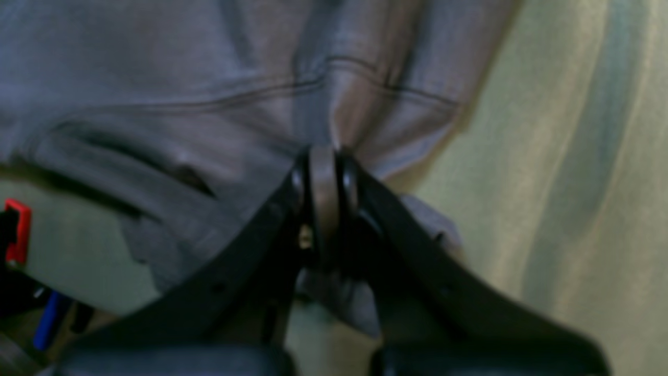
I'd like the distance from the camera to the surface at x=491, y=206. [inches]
4.4
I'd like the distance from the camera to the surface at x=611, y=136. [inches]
4.1
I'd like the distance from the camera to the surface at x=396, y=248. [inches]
2.7
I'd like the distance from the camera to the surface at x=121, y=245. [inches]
5.4
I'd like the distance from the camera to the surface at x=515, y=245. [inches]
4.3
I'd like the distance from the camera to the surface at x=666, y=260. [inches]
4.0
